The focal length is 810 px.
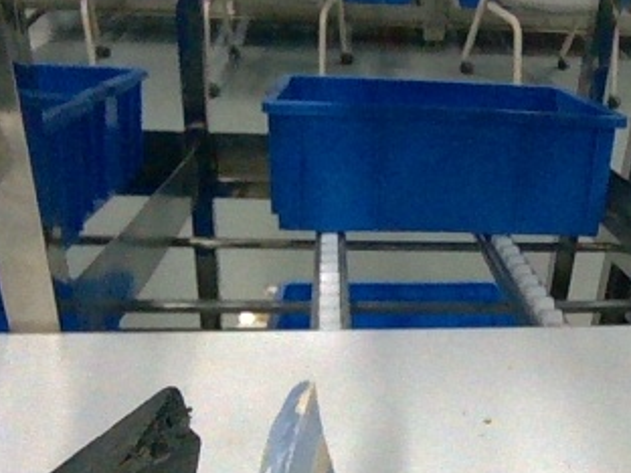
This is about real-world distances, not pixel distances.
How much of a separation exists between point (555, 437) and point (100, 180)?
763 mm

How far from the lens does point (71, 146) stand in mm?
996

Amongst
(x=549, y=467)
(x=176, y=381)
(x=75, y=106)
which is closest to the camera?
(x=549, y=467)

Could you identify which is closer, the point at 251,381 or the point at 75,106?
the point at 251,381

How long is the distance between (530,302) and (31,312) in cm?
49.3

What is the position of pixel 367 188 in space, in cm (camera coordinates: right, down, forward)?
(7.0, -6.2, 105.8)

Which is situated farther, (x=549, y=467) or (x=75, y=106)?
(x=75, y=106)

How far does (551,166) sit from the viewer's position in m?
1.04

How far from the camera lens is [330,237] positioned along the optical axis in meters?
1.06

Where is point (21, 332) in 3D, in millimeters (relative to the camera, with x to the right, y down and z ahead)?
(-219, 73, 662)

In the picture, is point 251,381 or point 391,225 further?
point 391,225

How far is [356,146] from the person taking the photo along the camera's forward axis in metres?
1.03

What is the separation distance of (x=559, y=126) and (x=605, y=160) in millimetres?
82

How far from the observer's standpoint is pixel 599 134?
1.02 metres

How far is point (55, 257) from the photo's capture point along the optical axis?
2.112 ft

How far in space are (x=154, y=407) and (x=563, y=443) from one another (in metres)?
0.49

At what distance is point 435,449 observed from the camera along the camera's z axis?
0.54m

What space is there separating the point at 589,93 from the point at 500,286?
18.84 inches

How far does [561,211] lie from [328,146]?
0.33 meters

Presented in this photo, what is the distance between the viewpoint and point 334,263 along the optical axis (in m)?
0.97

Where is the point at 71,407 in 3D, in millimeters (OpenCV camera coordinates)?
(-163, 117, 589)

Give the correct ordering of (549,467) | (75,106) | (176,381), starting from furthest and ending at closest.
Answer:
(75,106)
(176,381)
(549,467)

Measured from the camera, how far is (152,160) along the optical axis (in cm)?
132.8
